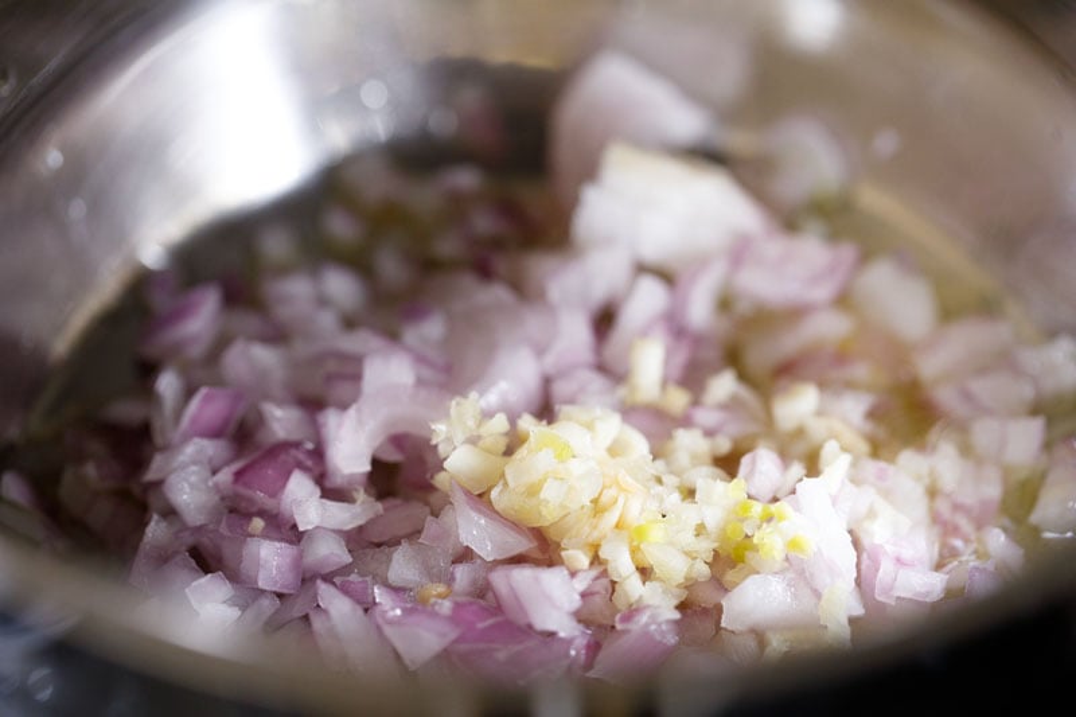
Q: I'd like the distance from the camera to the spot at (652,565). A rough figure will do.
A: 21 centimetres
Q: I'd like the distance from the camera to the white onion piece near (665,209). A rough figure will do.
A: 26 centimetres
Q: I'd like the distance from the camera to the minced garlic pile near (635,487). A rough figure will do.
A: 21 centimetres
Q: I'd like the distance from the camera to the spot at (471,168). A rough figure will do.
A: 27 centimetres
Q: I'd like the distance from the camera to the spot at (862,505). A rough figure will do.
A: 22 centimetres
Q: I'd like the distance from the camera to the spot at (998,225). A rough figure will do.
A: 26 centimetres
